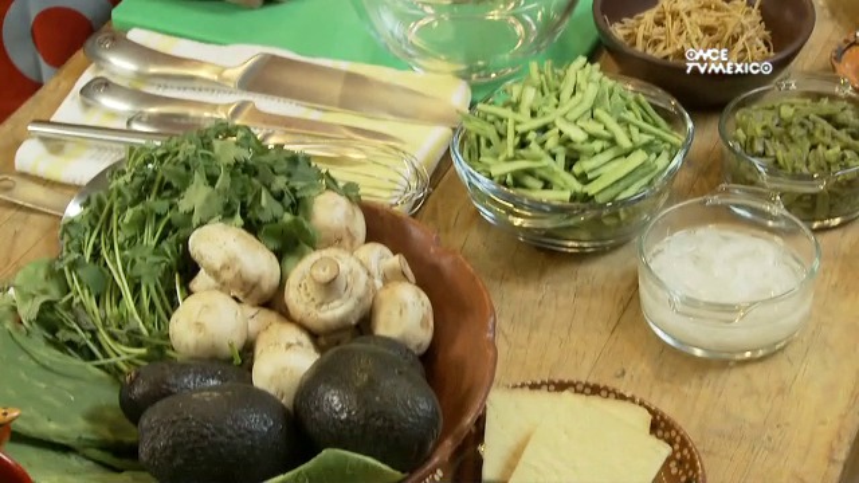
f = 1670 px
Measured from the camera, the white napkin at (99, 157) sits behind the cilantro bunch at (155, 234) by 0.22 metres.
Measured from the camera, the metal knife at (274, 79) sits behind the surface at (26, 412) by 0.36 metres.
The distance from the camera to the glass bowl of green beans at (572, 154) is 1.21 metres.
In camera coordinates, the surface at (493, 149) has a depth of 1.23 metres.
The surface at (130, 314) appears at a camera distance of 1.09 metres.
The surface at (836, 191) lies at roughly 1.21 metres from the camera.
